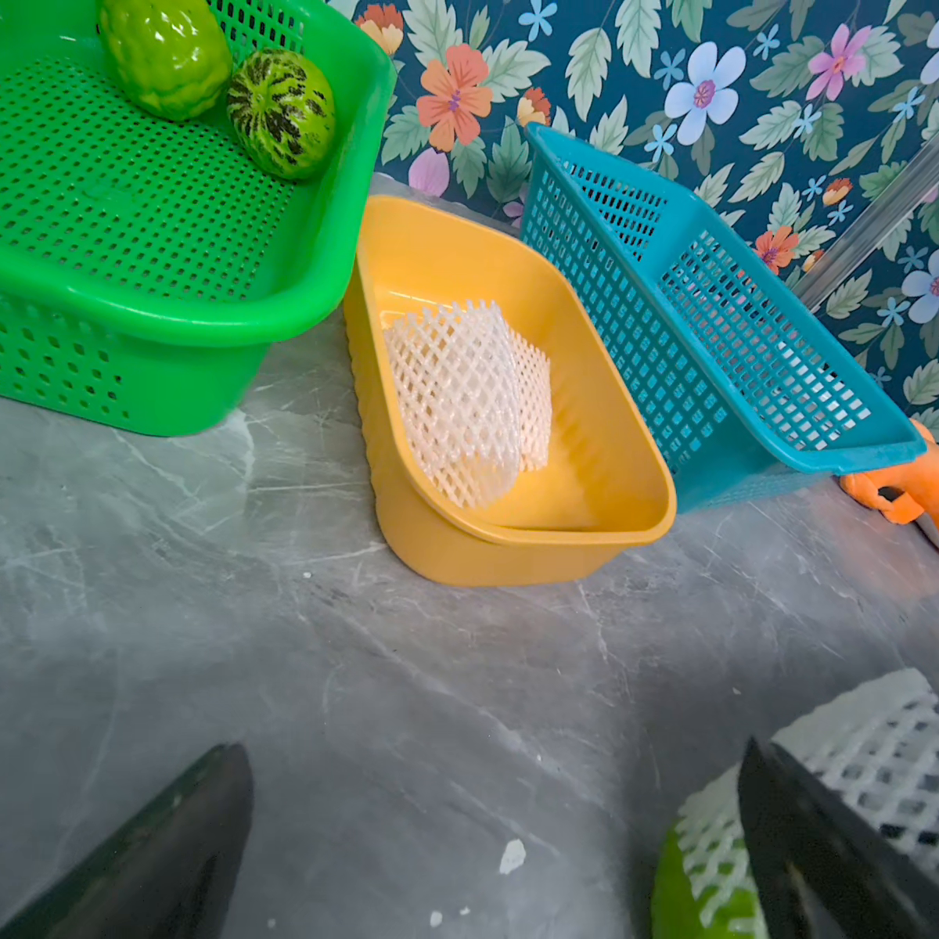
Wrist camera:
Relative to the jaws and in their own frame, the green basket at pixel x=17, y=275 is one hundred thirty-four millimetres to the left, sixty-eight millimetres up and ninety millimetres forward.
